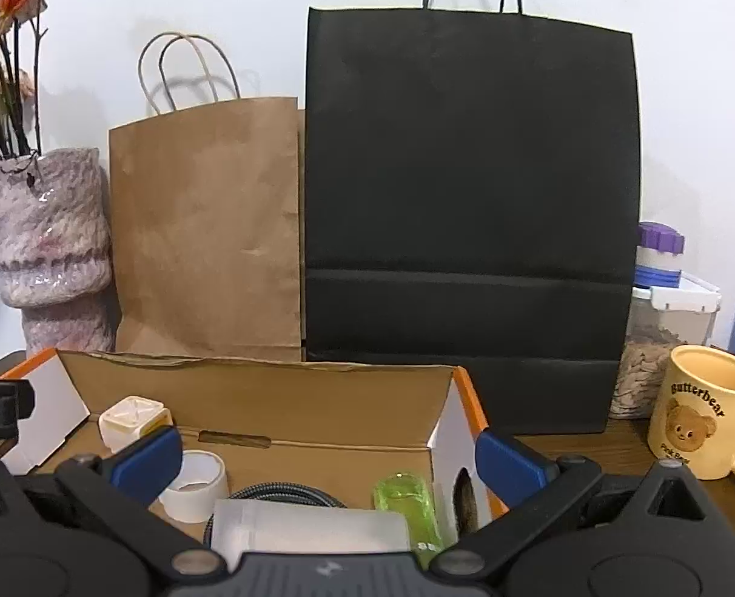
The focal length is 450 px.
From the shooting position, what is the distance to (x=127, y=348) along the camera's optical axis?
1.329ft

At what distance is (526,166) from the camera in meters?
0.295

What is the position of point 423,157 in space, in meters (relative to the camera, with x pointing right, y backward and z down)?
(0.040, -0.301, -0.098)

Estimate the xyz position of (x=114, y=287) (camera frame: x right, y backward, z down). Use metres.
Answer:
(-0.271, -0.432, -0.015)

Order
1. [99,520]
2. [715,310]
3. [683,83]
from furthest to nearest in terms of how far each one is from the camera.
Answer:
[683,83] → [715,310] → [99,520]

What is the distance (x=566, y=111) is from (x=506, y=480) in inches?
10.67

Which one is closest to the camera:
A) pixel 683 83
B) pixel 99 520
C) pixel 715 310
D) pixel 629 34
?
pixel 99 520

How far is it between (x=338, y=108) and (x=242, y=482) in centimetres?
26.6

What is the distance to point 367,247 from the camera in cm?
31.9

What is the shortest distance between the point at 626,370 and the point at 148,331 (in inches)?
17.47

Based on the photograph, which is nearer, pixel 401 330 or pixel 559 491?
pixel 559 491

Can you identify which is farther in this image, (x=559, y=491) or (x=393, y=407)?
(x=393, y=407)

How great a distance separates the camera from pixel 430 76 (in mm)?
287

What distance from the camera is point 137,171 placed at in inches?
14.95

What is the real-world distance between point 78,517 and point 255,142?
340 mm

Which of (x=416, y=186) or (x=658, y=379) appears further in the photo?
(x=658, y=379)

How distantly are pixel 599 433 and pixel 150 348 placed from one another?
16.43 inches

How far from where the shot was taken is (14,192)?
1.016 feet

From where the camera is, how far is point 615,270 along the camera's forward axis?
0.995ft

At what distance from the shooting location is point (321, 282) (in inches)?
12.83

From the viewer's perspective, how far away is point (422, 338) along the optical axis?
0.331 metres

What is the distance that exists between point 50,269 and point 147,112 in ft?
0.635

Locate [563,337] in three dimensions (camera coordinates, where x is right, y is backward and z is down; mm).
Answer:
(150, -321, 28)
